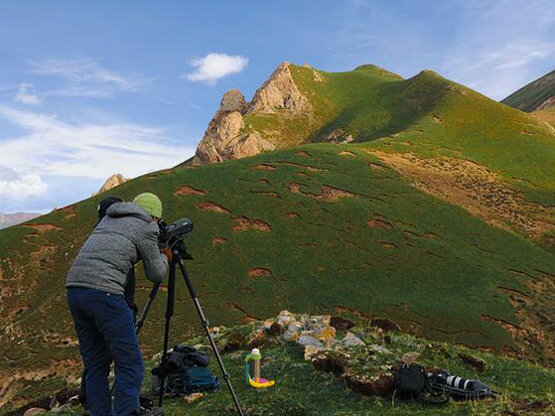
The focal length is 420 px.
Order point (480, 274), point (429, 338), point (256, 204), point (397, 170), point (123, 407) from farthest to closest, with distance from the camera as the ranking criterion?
point (397, 170), point (256, 204), point (480, 274), point (429, 338), point (123, 407)

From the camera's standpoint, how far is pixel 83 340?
7277 mm

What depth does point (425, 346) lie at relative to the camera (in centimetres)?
1419

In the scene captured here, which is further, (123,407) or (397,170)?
(397,170)

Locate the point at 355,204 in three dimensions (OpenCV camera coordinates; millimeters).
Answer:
(10385, -523, 55566)

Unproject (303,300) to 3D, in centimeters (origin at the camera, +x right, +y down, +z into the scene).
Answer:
(236, 834, 3826)

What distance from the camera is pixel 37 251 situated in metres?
43.1

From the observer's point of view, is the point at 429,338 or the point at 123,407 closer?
the point at 123,407

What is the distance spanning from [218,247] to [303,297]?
11105mm

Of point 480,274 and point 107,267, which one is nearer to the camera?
point 107,267

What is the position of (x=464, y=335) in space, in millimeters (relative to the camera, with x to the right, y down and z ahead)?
(15392, 10470, 34528)

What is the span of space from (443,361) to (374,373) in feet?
11.9

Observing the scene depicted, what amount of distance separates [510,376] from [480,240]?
43205 millimetres

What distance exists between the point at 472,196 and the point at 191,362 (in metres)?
62.5

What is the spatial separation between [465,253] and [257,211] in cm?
2457

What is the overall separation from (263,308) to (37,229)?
2765 centimetres

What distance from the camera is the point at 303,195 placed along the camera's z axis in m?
56.1

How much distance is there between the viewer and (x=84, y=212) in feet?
168

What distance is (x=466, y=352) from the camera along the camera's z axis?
15.0 metres

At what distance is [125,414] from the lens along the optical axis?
6.81 meters

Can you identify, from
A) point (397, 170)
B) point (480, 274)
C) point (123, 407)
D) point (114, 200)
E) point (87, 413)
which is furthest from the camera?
point (397, 170)

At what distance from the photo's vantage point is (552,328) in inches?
1442

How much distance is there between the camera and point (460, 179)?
229ft
